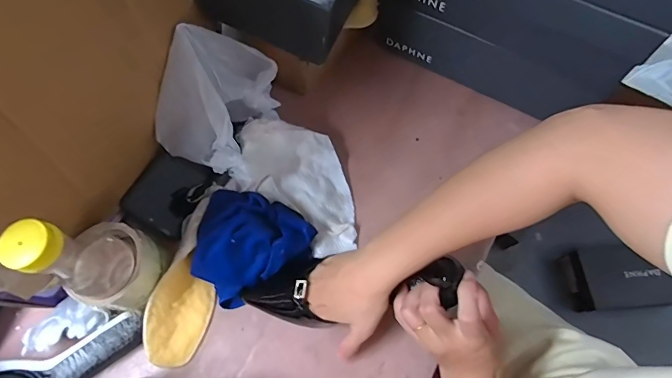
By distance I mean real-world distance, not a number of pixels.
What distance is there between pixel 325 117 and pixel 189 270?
26.8cm

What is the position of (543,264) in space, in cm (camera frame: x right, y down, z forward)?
(55.3, 20.1, 104.2)

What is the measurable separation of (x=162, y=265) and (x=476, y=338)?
34.0 centimetres

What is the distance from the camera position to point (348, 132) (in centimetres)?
54.4

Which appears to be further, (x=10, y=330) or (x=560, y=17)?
(x=10, y=330)

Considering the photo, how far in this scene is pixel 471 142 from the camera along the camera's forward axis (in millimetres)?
505

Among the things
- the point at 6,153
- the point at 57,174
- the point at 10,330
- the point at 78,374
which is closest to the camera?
the point at 6,153

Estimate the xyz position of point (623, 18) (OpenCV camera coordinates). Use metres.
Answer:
(0.263, -0.155, 0.357)

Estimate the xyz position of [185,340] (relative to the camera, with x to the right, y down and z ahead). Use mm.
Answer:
(-171, 172, 445)

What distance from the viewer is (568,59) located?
0.425 m

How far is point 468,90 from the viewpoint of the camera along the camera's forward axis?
21.70 inches

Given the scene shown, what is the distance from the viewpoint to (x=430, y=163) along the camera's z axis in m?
0.521

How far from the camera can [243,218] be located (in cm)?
44.3

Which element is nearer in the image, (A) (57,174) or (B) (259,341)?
(A) (57,174)

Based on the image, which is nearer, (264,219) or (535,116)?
(264,219)

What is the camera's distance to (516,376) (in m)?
0.486

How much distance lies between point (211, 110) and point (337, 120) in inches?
7.31

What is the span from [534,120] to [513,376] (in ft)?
1.086

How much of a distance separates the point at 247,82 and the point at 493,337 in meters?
0.394

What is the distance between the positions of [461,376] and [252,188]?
31.5cm

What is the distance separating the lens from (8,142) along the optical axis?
316 millimetres

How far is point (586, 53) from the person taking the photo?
16.13 inches

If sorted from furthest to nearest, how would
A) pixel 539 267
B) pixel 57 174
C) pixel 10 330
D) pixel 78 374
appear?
pixel 539 267 → pixel 10 330 → pixel 78 374 → pixel 57 174
